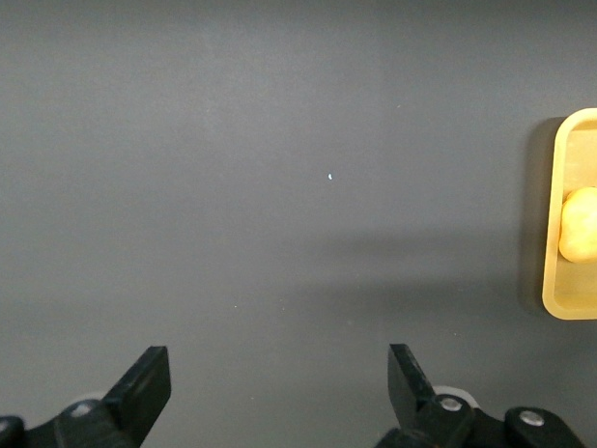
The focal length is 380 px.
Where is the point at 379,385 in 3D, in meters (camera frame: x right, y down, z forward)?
(0.115, 0.231, 0.528)

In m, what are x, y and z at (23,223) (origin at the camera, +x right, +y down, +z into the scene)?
(-0.370, -0.001, 0.505)

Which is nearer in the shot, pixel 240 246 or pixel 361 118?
pixel 361 118

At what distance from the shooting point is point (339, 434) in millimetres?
544

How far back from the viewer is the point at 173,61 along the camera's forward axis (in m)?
0.459

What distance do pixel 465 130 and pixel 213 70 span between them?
318 millimetres

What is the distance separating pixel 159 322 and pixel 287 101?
346mm

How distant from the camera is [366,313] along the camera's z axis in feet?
1.666

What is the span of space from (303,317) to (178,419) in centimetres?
25.0

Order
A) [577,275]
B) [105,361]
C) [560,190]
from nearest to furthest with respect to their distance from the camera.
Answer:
[560,190] < [577,275] < [105,361]

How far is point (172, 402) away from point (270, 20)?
0.537m

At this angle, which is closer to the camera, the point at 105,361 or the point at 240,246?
the point at 240,246

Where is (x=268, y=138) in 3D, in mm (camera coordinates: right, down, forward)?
(-38, -107, 471)

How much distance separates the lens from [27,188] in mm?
496

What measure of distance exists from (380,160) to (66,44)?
0.411 m

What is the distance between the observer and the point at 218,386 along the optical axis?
0.538 meters

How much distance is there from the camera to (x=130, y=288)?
0.516m

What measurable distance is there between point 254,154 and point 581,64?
40.5cm

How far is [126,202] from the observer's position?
19.43 inches

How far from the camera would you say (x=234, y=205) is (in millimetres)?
488

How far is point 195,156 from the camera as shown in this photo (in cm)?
47.9

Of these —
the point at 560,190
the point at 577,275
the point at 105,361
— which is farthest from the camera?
the point at 105,361

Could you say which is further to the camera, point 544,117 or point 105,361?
point 105,361
